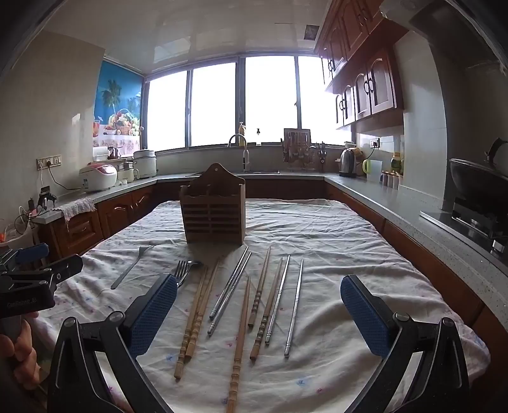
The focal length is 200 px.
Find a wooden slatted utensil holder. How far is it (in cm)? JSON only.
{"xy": [212, 204], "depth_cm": 42.8}
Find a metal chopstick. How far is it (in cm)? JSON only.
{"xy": [293, 317], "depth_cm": 23.0}
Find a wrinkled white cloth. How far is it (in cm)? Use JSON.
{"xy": [330, 364], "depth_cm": 15.2}
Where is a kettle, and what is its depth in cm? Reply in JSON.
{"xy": [348, 161], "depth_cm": 140.3}
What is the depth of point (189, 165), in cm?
209.4
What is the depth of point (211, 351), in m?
0.180
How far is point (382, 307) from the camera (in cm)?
6.8
